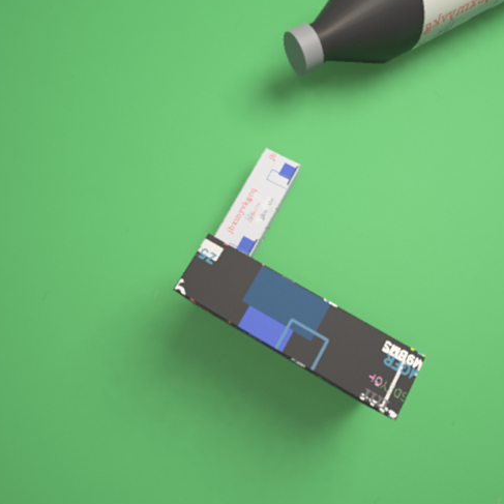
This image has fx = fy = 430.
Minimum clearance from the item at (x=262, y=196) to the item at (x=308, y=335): 6 millimetres
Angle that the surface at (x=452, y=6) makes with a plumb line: 25 deg
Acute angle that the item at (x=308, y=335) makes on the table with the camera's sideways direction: 30 deg
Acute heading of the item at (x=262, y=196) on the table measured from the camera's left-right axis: 61 deg
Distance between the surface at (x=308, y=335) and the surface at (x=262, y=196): 105 millimetres
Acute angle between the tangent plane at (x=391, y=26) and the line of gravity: 32 deg
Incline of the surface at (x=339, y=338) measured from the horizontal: 0 deg
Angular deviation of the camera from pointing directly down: 13 deg
